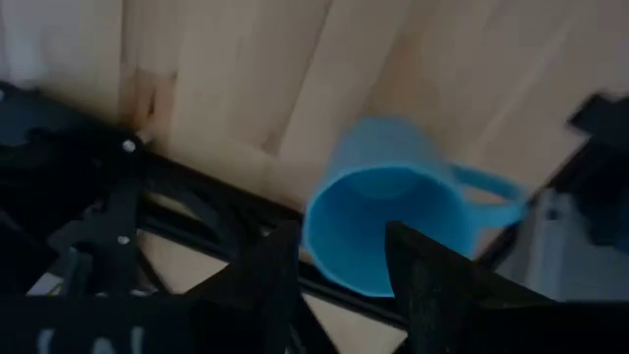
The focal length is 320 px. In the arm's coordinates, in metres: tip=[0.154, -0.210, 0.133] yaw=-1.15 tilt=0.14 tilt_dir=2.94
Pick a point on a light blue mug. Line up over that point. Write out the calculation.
Light blue mug: at (391, 181)
Spot straight below the gripper: (347, 118)
Offset right in the picture: about 0.037 m
Offset up in the picture: about -0.049 m
Picture right, in the arm's axes = (cos(yaw), sin(yaw)) = (cos(-1.15), sin(-1.15)) = (0.408, -0.913)
Picture up, in the arm's axes = (-sin(yaw), cos(yaw)) = (0.913, 0.408)
Move = offset right * picture right + offset up * picture up = 0.037 * (0.408, -0.913) + (-0.049) * (0.913, 0.408) = (-0.030, -0.054) m
New position = tip + move = (0.154, -0.210) + (-0.030, -0.054) = (0.124, -0.264) m
Distance to move = sqrt((-0.030)^2 + (-0.054)^2) = 0.062 m
Already lined up (within 0.02 m)? 0.062 >= 0.02, so no
